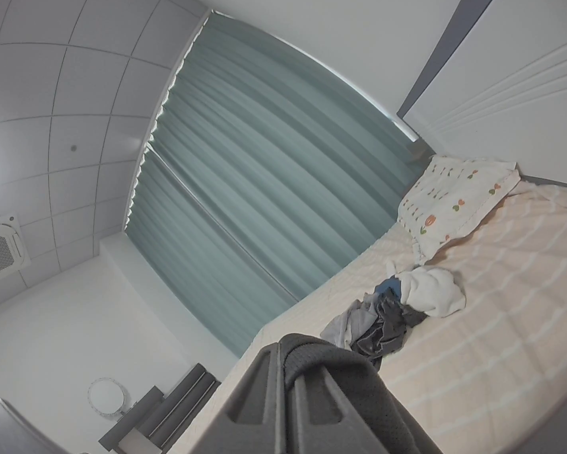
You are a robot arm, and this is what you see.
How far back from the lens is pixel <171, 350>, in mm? Close to 2504 mm.
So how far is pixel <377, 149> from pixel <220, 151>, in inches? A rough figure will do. That's roughly 55 in.
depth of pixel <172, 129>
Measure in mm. Roughly 2024 mm.
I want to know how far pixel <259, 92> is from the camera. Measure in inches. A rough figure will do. Looks like 63 in.
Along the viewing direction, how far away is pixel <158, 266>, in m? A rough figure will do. Pixel <158, 266> sits about 2.83 m away.
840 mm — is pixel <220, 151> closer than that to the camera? no
